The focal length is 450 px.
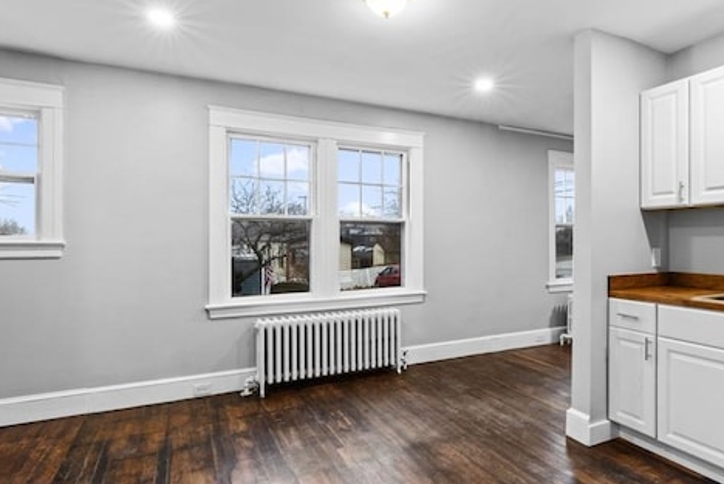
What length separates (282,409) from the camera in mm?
3496

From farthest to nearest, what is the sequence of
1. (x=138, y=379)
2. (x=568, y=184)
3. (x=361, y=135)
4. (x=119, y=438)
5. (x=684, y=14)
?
(x=568, y=184) > (x=361, y=135) > (x=138, y=379) > (x=119, y=438) > (x=684, y=14)

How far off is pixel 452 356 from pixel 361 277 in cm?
131

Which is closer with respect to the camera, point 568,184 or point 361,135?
point 361,135

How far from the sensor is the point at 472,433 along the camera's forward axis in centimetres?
291

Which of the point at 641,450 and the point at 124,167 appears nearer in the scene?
the point at 641,450

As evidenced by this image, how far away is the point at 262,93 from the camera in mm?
4061

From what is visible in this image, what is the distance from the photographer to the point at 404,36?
2.97m

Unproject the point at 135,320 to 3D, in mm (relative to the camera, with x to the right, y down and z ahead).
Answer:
(-1735, 614, 3679)

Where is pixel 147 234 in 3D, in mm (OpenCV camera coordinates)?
(-1666, -59, 3734)

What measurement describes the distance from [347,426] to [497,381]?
1537 millimetres

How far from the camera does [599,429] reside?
2.69 m

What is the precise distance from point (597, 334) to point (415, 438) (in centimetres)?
134

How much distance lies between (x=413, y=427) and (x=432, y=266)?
1.97 metres

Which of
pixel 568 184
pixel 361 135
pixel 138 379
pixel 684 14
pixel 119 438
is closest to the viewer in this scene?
pixel 684 14

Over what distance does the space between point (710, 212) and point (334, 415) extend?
294cm

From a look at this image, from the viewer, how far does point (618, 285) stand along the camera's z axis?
9.03 ft

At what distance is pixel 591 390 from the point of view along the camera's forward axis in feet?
8.83

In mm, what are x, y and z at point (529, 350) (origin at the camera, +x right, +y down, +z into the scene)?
(1929, 1237, 4951)

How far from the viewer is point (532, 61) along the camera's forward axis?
3273mm

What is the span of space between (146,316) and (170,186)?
3.44 ft

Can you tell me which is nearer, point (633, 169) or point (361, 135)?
point (633, 169)

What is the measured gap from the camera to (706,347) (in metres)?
2.18
